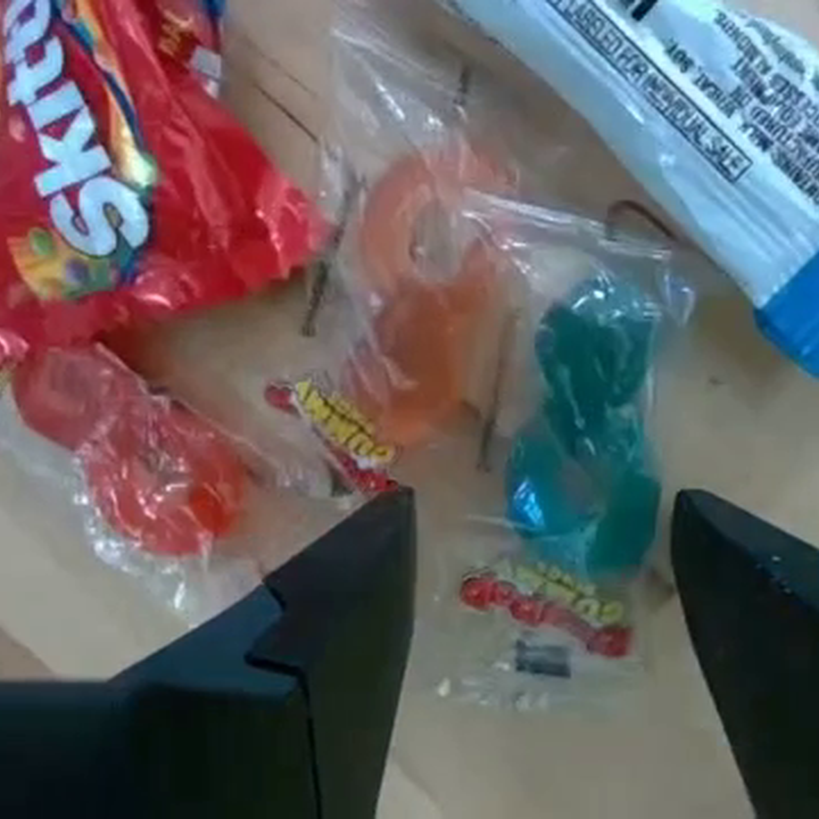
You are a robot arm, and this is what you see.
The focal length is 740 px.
Which vertical way does the arm shift, in its camera's picture, to aim straight at the red candy packet at pixel (126, 217)? Tell me briefly. Up in the wrist-cam view.
If I wanted my jaws lined up with the red candy packet at pixel (126, 217), how far would I slide sideways? Tell me briefly. Just about 6.4 cm left.
